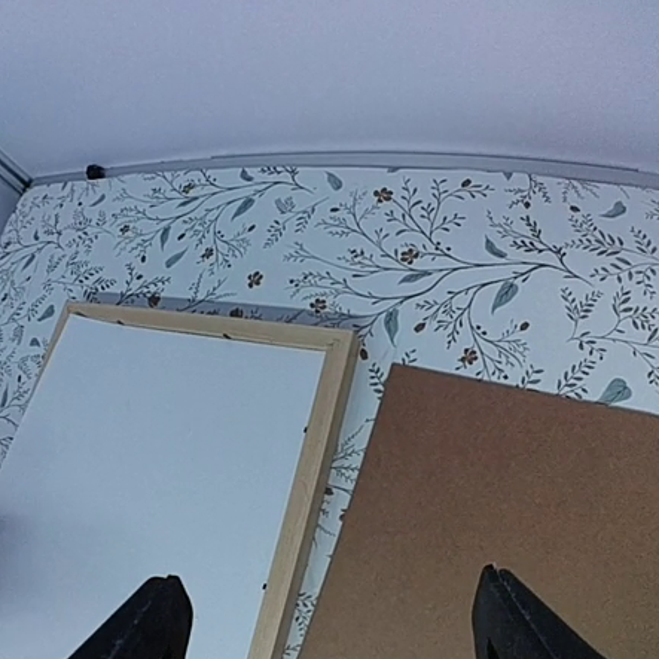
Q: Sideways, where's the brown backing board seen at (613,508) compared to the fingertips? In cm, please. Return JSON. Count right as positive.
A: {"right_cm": 20.5}
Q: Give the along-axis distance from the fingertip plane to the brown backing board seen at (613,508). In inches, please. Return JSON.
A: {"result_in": 6.3}
